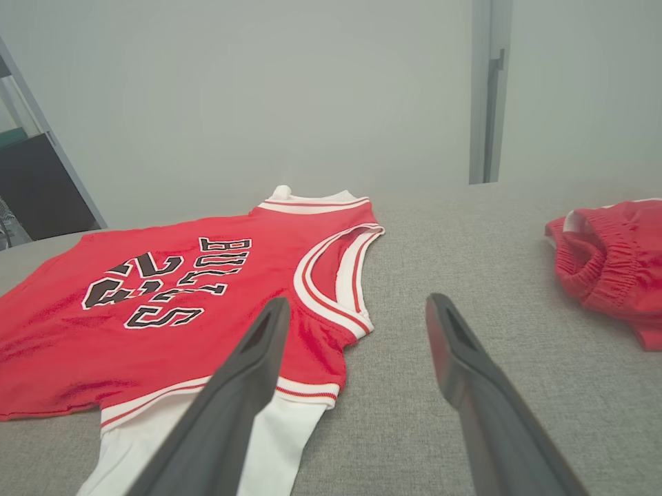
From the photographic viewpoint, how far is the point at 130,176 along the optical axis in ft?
2.765

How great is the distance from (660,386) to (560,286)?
87mm

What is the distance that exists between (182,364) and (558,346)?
0.248m

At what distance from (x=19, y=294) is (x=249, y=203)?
0.520 m

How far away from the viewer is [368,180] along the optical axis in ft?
2.546

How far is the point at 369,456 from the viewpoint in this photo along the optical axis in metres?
0.182

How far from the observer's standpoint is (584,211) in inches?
9.65

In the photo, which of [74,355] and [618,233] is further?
[74,355]

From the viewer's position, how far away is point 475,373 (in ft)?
0.248

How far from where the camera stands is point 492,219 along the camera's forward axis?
35.1cm

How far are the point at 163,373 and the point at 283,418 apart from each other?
94mm

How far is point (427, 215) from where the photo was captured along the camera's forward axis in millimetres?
386

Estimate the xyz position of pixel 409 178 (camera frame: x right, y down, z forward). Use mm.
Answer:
(177, -156, 764)

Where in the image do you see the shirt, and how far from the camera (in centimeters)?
[139,310], 31.0 centimeters

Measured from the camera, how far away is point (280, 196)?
1.620 ft

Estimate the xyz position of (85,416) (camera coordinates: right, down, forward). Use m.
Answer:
(-0.165, 0.114, 0.236)

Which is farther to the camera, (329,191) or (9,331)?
(329,191)

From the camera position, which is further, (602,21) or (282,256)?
(602,21)
